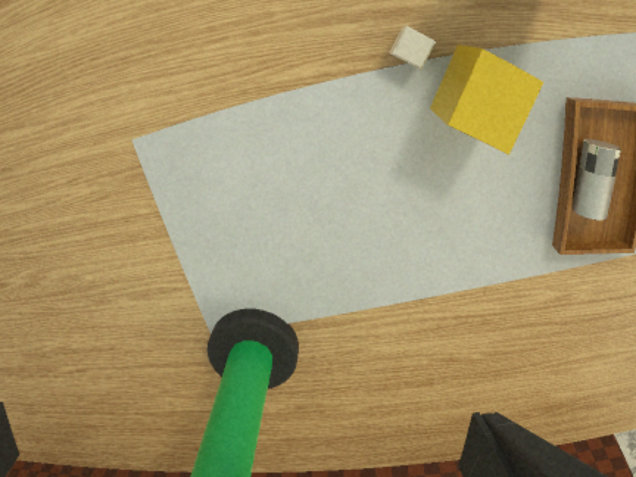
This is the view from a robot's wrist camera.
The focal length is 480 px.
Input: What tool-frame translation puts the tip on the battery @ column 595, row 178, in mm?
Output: Right 265 mm, up 34 mm and forward 250 mm.
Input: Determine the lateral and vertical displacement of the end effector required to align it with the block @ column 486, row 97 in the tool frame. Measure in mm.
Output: Right 146 mm and up 84 mm.
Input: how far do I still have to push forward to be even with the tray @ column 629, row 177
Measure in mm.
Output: 273 mm.
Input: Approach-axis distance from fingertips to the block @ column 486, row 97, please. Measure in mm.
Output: 219 mm.
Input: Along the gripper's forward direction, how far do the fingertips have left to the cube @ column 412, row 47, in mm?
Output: 264 mm.
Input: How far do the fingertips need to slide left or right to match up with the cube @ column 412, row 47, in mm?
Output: Right 107 mm.
